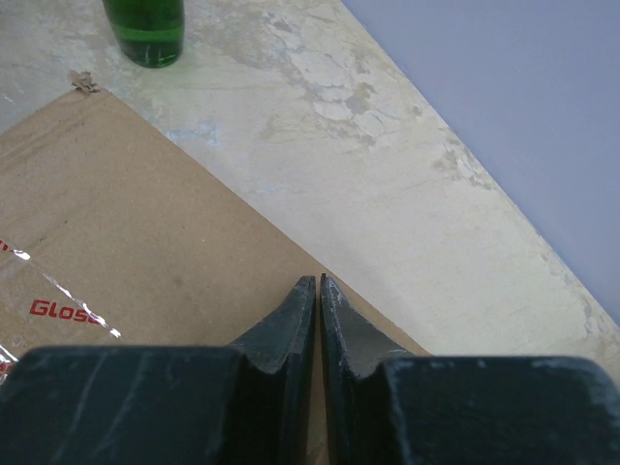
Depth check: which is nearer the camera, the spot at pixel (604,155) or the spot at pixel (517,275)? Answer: the spot at pixel (604,155)
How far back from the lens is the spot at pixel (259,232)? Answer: 16.0 centimetres
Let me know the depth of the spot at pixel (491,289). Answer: 39.7 centimetres
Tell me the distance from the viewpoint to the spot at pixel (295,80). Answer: 41.7 centimetres
